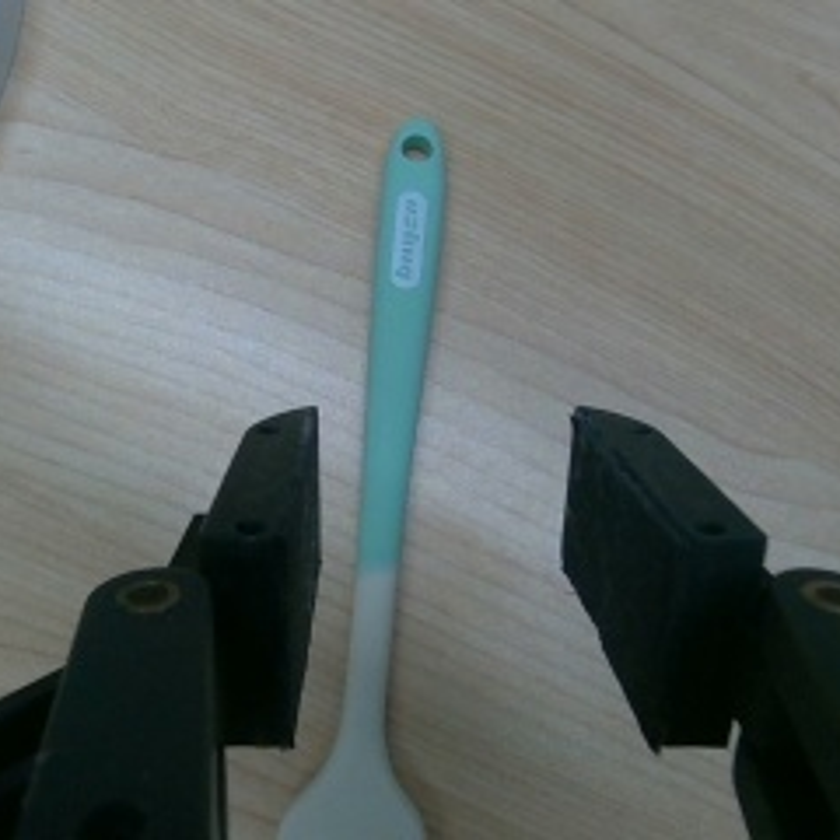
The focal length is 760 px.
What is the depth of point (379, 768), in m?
0.16
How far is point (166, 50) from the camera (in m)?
0.20
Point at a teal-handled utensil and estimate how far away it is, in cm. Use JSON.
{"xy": [351, 806], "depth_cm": 16.2}
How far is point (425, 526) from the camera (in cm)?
17.5
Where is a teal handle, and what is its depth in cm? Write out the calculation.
Pixel: (411, 225)
Endpoints: (382, 570), (419, 120)
Apparent size = √((419 - 382)² + (570 - 120)²) = 452 px
Physical size ≈ 10.9 cm
Depth = focal length × physical size / apparent size = 760 × 10.9 / 452 = 18.3 cm
